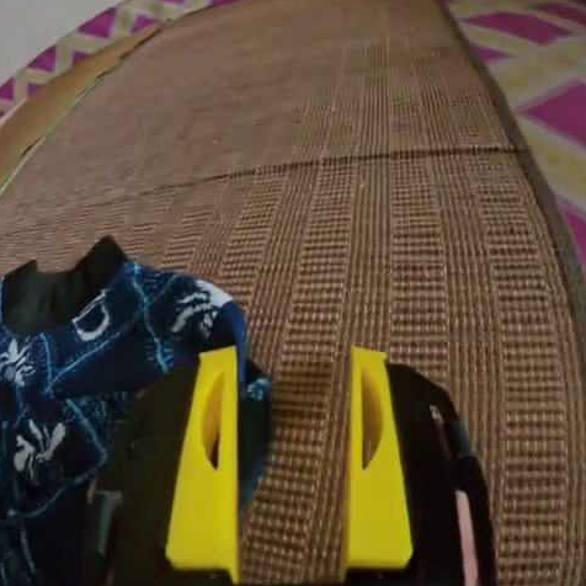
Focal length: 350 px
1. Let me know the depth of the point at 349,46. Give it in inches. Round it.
18 inches
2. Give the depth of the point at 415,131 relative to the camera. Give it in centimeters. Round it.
29 centimeters
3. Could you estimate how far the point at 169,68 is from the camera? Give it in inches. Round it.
25 inches
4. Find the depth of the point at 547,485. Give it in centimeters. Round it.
12 centimeters
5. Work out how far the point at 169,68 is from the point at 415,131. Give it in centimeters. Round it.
60 centimeters
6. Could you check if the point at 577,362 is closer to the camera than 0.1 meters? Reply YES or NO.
NO
